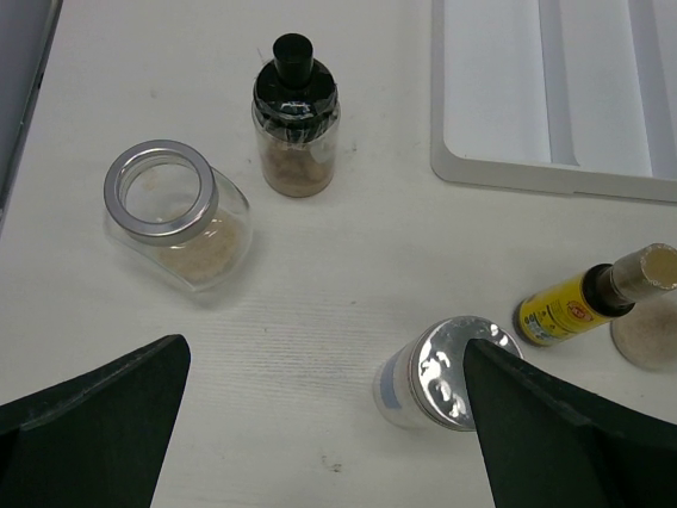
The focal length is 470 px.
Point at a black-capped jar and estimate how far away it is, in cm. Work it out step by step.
Location: (296, 131)
Endpoints: (253, 115), (340, 115)
Span in pixels = 340 − 253 = 87 px
True span ≈ 6.0 cm
Depth = focal length × true span / span in pixels = 470 × 6.0 / 87 = 32.4 cm
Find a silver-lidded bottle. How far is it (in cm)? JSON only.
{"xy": [441, 384], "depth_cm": 22.7}
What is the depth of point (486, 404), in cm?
12.6
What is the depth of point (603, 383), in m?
0.39
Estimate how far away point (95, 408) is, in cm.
9.7
